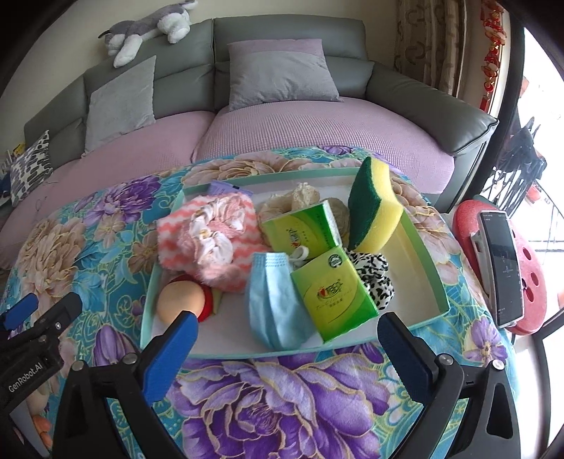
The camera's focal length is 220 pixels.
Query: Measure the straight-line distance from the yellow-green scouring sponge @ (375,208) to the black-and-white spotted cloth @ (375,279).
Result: 6.1 cm
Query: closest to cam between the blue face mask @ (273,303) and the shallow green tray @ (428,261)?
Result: the blue face mask
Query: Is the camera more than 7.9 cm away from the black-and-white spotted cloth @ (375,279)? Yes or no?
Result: yes
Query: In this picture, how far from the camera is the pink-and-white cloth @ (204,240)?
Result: 17.0 cm
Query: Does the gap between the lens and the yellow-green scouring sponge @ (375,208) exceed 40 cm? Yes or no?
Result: no
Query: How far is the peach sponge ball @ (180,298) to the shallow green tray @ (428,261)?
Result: 24.9 cm
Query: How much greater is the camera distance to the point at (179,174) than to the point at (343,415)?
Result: 22.4 cm
